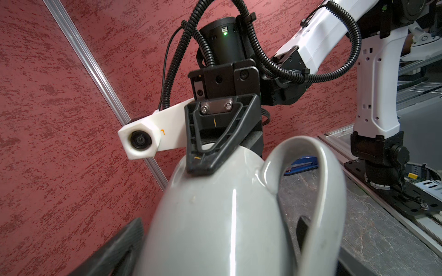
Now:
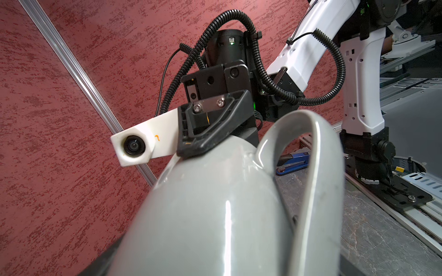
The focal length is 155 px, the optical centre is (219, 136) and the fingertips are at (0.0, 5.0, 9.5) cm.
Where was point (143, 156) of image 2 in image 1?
[150, 150]
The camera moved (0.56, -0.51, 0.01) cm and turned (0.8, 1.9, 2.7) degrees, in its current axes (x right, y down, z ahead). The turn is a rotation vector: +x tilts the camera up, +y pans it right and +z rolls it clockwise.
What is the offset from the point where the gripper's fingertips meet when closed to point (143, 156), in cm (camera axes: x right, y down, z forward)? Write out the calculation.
In image 1: (150, 150)
Lens distortion: small
With the camera's turn undone = (150, 150) rotated by (-0.8, -1.9, -2.7) degrees = (144, 156)
Parallax in x = 144 − 143 = 1 px, too small to triangulate
Depth ≈ 15.6 cm
Right of the camera ≈ -7.6 cm
Down from the camera ≈ 1.8 cm
From the fingertips = (right, down, depth) − fingertips = (-7.6, 1.8, 15.6) − (0.0, 5.0, 9.5) = (-7.6, -3.2, 6.1) cm
If I closed now, would that point be between the fingertips? no
